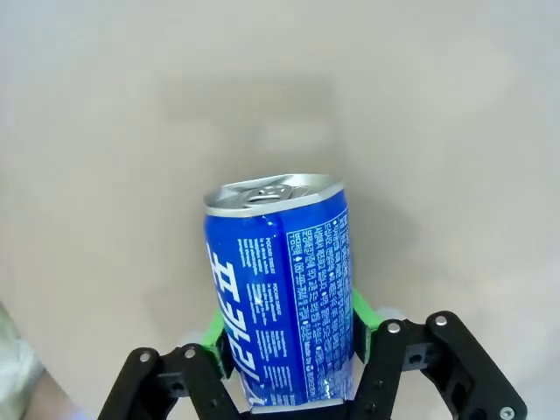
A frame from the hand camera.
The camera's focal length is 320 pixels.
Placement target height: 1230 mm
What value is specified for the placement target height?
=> 1230 mm
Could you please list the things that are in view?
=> In view are a blue and silver can, a black gripper with green parts, a plain pale surface, and a partly visible pale object at the left edge.
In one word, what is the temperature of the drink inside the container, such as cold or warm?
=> Unknown
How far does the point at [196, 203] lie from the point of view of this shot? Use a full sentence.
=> The distance between the lens and the point at [196, 203] is 148 mm.
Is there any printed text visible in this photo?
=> Yes, printed text is visible in the photo.
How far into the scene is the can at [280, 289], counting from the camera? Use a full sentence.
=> Measured from the camera, the can at [280, 289] is 94 mm away.
